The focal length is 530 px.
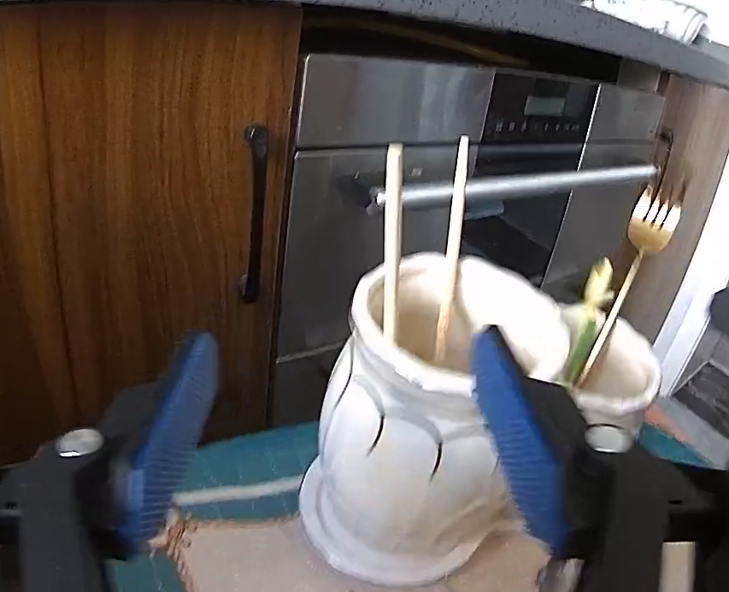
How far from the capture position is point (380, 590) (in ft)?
0.809

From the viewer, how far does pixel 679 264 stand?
1050 mm

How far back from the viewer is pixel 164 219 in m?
0.370

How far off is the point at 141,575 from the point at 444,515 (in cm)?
15.3

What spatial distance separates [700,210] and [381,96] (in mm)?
923

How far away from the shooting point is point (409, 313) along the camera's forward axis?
22.7 cm

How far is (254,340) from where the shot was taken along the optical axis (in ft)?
1.575

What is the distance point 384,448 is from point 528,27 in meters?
0.399

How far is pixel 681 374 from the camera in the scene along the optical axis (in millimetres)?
1170

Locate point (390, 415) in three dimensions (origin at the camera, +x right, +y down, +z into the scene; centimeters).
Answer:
(1.0, 4.3, 18.6)

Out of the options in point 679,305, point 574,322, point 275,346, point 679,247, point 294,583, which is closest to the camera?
point 294,583

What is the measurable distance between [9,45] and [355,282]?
36.6cm

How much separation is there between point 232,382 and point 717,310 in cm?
41.9

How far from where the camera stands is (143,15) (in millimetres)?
279

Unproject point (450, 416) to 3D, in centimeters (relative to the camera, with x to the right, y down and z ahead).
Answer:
(3.0, 4.2, 17.7)

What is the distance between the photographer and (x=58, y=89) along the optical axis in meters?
0.276

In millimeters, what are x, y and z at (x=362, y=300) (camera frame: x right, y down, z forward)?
(-1, 2, 198)

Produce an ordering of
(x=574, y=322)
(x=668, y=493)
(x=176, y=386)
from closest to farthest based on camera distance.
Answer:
(x=668, y=493) < (x=176, y=386) < (x=574, y=322)

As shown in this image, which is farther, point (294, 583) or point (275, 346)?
point (275, 346)

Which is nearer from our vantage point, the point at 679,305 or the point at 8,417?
the point at 8,417

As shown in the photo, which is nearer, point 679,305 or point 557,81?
point 557,81

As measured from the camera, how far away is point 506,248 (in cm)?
61.9

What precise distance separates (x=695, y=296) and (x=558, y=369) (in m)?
1.167
